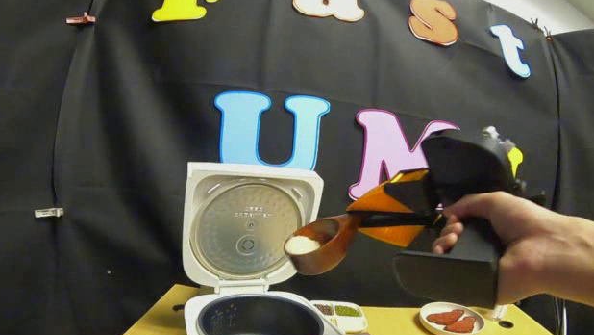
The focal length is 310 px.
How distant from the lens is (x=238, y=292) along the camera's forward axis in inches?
20.42

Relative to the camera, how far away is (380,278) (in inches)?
34.60

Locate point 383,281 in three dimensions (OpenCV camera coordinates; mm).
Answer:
(286, 388, 880)

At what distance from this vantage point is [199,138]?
0.87 m

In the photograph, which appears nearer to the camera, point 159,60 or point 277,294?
point 277,294

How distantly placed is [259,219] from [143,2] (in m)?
0.95

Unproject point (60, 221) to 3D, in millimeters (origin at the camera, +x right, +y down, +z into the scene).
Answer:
(-728, 172, 731)

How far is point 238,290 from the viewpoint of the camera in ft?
1.72

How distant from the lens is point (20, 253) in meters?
0.56

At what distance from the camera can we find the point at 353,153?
91.6 cm

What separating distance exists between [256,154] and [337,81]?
0.36 meters

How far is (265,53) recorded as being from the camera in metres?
0.90

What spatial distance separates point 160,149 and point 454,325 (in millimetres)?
1024

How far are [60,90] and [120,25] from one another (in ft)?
1.08

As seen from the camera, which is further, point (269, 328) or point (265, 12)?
point (265, 12)

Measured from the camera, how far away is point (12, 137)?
0.56 meters

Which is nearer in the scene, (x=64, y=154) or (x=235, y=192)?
(x=235, y=192)

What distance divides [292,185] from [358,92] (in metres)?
0.54

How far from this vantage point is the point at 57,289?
0.68m

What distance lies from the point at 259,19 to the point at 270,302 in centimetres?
92.6

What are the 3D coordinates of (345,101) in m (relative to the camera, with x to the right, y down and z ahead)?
(0.154, -0.230, 0.924)
